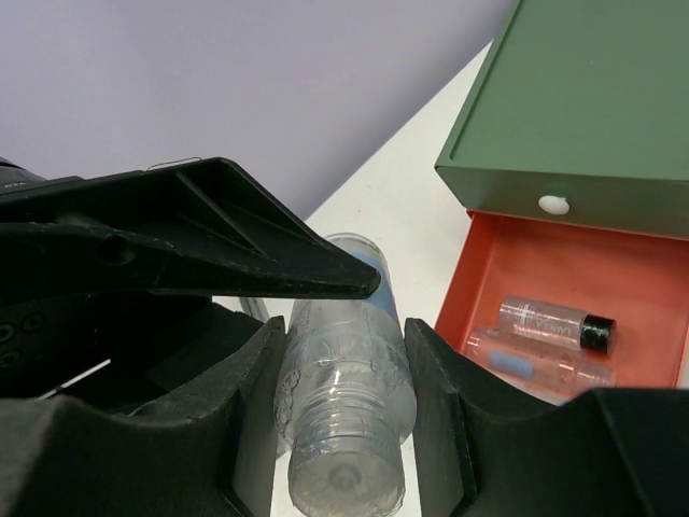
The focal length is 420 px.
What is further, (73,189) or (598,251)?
(598,251)

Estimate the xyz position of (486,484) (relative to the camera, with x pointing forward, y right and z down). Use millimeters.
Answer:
(63, 20, 33)

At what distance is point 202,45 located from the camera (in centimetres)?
57.9

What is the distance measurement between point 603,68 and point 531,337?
21.8 centimetres

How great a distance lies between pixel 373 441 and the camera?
3.72 inches

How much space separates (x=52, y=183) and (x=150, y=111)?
0.564 meters

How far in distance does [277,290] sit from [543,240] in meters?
0.360

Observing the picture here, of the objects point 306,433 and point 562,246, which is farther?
point 562,246

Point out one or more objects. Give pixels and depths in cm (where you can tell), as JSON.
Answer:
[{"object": "open orange drawer", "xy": [646, 270], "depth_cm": 35.7}, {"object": "clear plastic bottle", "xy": [347, 377]}]

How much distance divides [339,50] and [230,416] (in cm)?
68.6

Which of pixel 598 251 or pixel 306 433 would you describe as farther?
pixel 598 251

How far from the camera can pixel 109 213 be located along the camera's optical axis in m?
0.126

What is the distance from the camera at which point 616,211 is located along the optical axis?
0.293m

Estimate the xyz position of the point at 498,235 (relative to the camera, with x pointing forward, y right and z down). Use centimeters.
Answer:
(44.3, 15.6, -2.7)

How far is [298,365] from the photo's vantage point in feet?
0.379

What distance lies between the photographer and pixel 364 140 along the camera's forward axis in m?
0.783

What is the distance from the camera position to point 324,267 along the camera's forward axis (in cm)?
13.7

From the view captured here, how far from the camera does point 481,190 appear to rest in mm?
349
